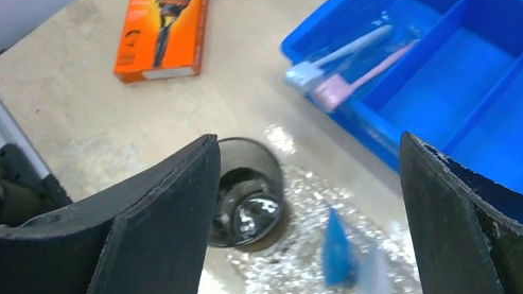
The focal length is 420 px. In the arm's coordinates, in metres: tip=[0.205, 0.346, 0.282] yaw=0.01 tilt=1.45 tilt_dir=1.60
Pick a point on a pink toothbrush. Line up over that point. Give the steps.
Pink toothbrush: pixel (332, 91)
Where the gripper would land: (341, 237)
Offset right in the picture: about -0.005 m
Offset up in the picture: about 0.118 m
Picture right, in the arm's axes = (cos(yaw), sin(yaw)) = (cos(0.01), sin(0.01)) = (1.000, 0.010)
Picture up, in the arm's axes = (-sin(yaw), cos(yaw)) = (-0.010, 1.000)
Move = offset right * picture right + offset up * picture up = -0.005 * (1.000, 0.010) + 0.118 * (-0.010, 1.000) = (-0.006, 0.118) m
Goal = tip + move = (0.205, 0.346) + (-0.006, 0.118) = (0.199, 0.464) m
Length of the move = sqrt((-0.006)^2 + 0.118^2) = 0.118 m
Already lined up (within 0.02 m)? 0.118 >= 0.02, so no
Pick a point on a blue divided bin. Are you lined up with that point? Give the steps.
Blue divided bin: pixel (517, 88)
Where the gripper would land: (341, 237)
Offset right in the picture: about 0.178 m
Offset up in the picture: about 0.169 m
Picture right, in the arm's axes = (cos(yaw), sin(yaw)) = (cos(0.01), sin(0.01)) = (1.000, 0.010)
Picture up, in the arm's axes = (-sin(yaw), cos(yaw)) = (-0.010, 1.000)
Move = offset right * picture right + offset up * picture up = 0.178 * (1.000, 0.010) + 0.169 * (-0.010, 1.000) = (0.176, 0.171) m
Goal = tip + move = (0.205, 0.346) + (0.176, 0.171) = (0.381, 0.517) m
Length of the move = sqrt(0.176^2 + 0.171^2) = 0.245 m
Lined up (within 0.02 m)? 0.245 >= 0.02, so no
